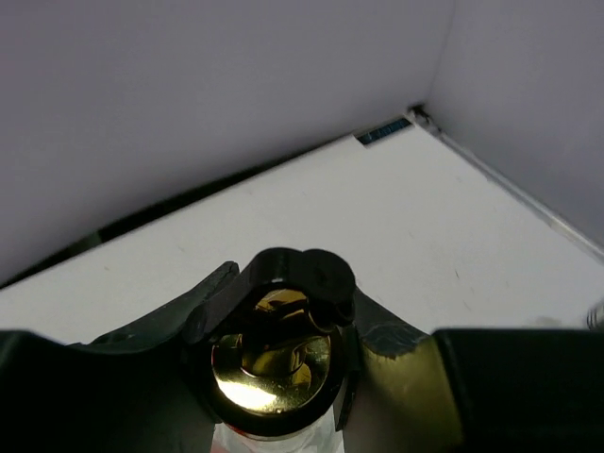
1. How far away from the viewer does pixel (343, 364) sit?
9.1 cm
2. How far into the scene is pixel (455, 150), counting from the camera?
63.1 cm
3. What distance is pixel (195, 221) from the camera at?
52.8 cm
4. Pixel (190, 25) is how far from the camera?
40.3 cm
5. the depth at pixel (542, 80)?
49.8 cm
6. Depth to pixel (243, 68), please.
47.2 cm
